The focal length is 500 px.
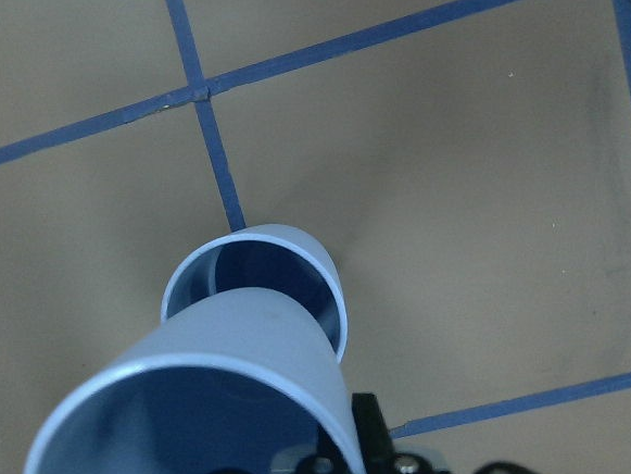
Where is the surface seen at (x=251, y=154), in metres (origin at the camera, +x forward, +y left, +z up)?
(0.302, 0.039, 0.049)

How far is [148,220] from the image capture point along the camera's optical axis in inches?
12.35

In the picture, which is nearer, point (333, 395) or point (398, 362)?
point (333, 395)

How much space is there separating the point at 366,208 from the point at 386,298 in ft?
0.186

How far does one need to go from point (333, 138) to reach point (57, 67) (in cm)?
17.4

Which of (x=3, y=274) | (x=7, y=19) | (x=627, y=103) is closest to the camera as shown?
(x=627, y=103)

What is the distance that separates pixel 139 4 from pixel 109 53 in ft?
0.112

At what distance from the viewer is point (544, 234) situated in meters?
0.293

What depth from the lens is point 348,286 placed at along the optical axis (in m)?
0.307

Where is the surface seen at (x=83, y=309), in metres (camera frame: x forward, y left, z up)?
(0.326, 0.151, -0.047)

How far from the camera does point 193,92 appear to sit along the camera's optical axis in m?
0.299

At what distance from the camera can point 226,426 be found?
18.9 centimetres

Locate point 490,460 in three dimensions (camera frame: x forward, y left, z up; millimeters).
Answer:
(316, -110, -141)

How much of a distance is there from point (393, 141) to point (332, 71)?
5.4cm

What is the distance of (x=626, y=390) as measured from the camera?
0.990 ft

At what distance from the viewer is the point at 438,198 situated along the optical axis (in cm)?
29.5

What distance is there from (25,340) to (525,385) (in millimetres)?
323

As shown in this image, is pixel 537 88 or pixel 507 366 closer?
pixel 537 88

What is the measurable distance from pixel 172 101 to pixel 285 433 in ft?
0.680

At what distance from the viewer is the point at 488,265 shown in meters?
0.298

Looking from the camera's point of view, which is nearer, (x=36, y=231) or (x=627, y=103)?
(x=627, y=103)

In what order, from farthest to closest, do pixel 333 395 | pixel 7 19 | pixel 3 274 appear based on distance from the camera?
pixel 3 274, pixel 7 19, pixel 333 395

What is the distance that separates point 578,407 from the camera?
306 mm
